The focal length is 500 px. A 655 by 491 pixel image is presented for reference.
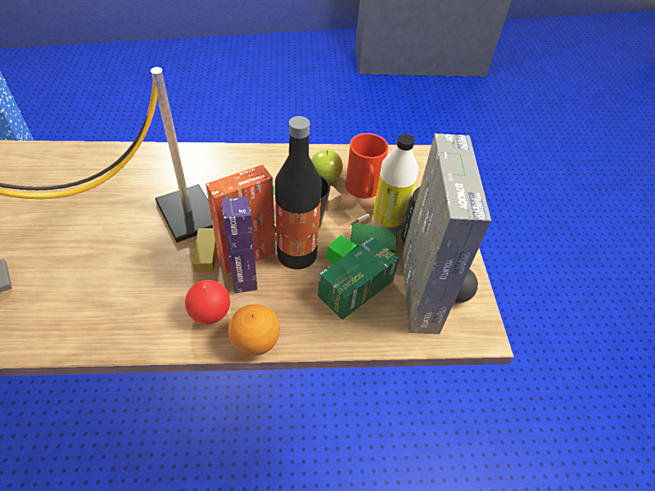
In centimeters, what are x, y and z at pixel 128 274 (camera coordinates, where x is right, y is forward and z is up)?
(-35.6, 90.1, -5.2)

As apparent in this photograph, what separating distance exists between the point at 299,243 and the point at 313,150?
35.3 cm

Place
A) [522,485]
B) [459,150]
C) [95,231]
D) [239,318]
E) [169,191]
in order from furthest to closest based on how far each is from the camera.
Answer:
[522,485], [169,191], [95,231], [239,318], [459,150]

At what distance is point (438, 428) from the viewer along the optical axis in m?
1.694

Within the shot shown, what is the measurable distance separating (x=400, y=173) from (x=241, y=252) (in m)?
0.312

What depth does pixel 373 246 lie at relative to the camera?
34.86 inches

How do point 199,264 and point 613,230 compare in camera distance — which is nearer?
point 199,264

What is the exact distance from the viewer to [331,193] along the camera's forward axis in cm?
101.8

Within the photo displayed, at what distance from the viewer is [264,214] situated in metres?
0.854

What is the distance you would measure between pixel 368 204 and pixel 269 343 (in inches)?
15.76

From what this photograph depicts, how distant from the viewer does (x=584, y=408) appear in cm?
176.9

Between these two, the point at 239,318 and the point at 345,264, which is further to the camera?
the point at 345,264

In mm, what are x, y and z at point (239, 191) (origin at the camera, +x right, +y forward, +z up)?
(-137, 784, 85)

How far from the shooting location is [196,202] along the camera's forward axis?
3.293 ft

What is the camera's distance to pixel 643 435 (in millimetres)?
1719

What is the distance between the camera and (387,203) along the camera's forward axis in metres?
0.946

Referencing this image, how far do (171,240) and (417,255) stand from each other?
1.528ft

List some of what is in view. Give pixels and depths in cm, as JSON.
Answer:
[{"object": "cube", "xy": [339, 249], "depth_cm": 91.7}, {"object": "box", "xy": [205, 250], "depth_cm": 91.3}, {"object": "bottle", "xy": [297, 201], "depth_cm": 79.3}]
